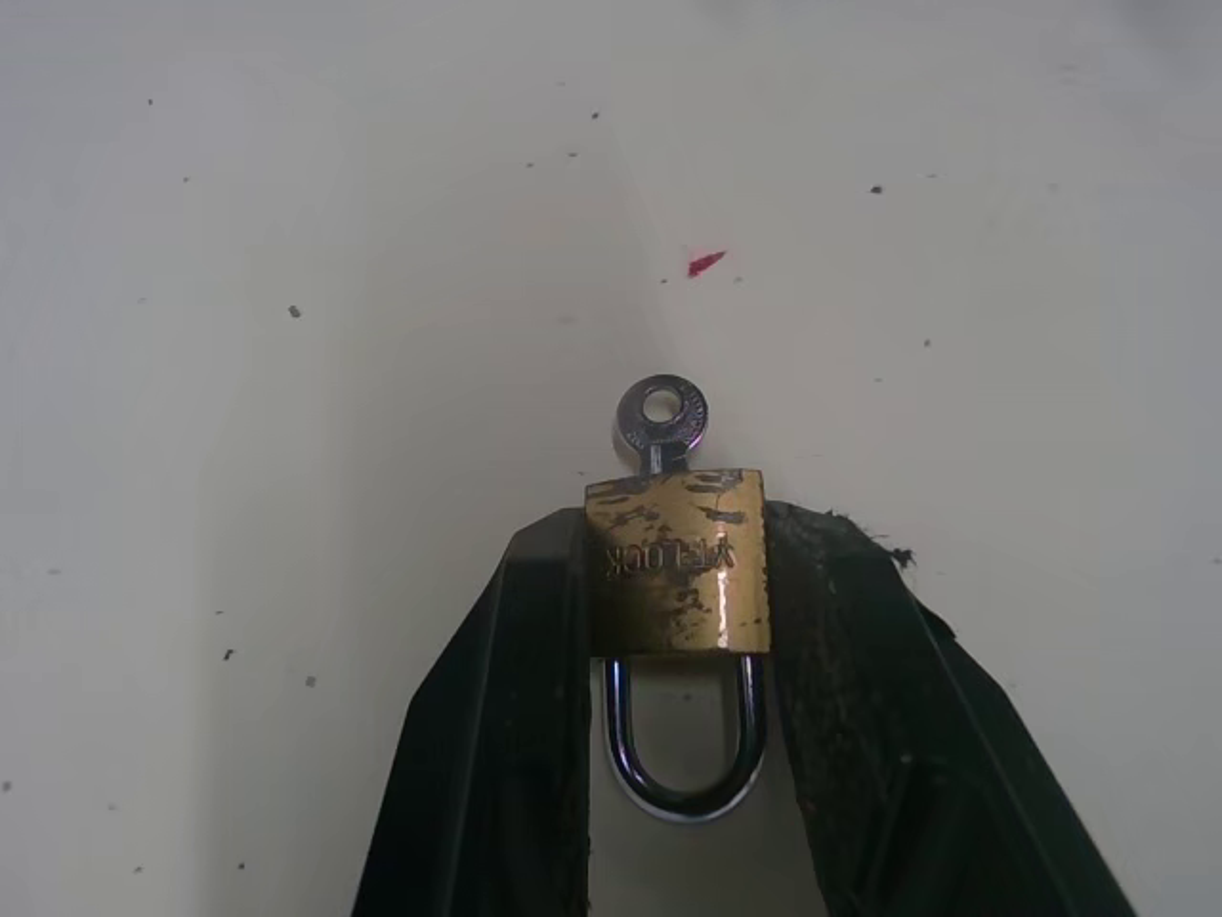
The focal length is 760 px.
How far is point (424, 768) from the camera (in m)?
0.061
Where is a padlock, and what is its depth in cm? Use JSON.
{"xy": [676, 554], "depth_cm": 9.0}
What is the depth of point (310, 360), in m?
0.132
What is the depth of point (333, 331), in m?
0.133
